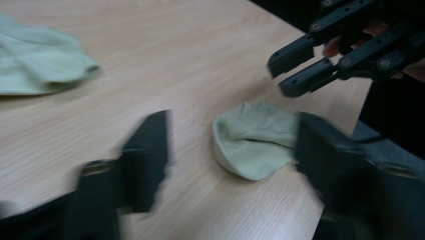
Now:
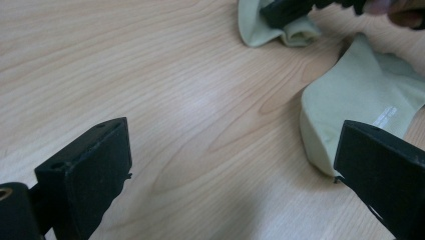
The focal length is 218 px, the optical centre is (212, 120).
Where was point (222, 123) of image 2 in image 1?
hidden
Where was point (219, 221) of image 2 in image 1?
out of view
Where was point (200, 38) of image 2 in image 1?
[110, 91]
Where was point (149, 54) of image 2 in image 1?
[53, 110]
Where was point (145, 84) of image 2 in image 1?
[43, 141]
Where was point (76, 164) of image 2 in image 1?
on the gripper
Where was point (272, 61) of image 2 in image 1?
[178, 107]
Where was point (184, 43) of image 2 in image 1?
[93, 97]
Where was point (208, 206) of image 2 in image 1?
out of view
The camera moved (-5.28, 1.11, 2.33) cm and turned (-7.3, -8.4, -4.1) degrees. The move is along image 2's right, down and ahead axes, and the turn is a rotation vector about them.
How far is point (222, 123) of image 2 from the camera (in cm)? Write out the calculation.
Same point in image 1: hidden, so can't triangulate
Depth by eye ≈ 14.5 cm
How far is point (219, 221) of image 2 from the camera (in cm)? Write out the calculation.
Same point in image 1: out of view, so can't triangulate
Depth by eye ≈ 11.2 cm
